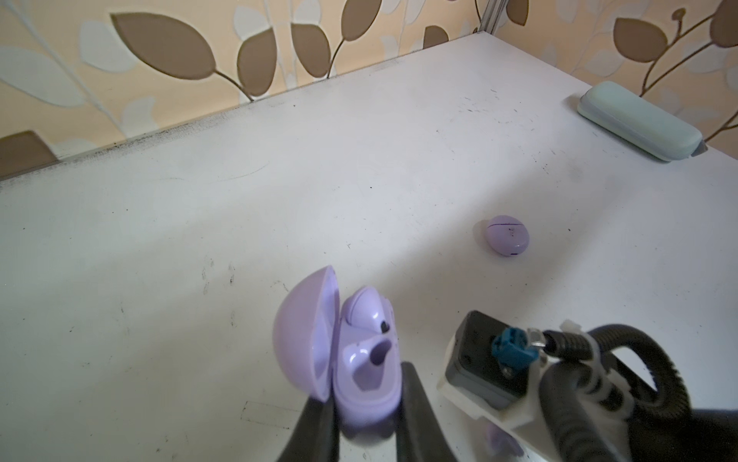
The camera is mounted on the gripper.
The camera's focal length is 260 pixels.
**Question:** Pixel (287, 313) is how far from the camera?
**Answer:** ~3.2 in.

**Question:** What is the distance between the camera and the open lavender charging case at (359, 360)?
**Answer:** ~3.3 in.

**Question:** Tell me: pixel (295, 85) or pixel (337, 360), which is nearer the camera?
**Answer:** Pixel (337, 360).

**Question:** does pixel (301, 54) sit further than 40 in away from the lens
Answer yes or no.
**Answer:** No.

**Question:** Estimate depth: pixel (524, 85).
**Answer:** ~21.5 in.

**Question:** Depth comparison between pixel (614, 404) and pixel (372, 90): which is farther?
**Answer:** Pixel (372, 90).

